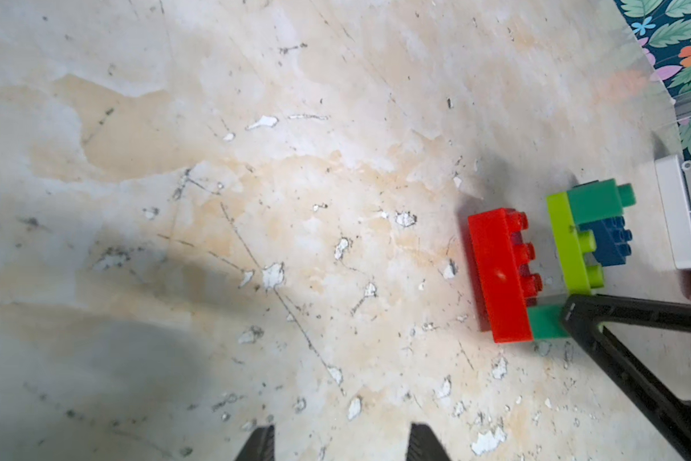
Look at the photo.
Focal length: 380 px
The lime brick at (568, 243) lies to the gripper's right.
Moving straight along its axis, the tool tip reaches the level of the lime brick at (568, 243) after 0.099 meters.
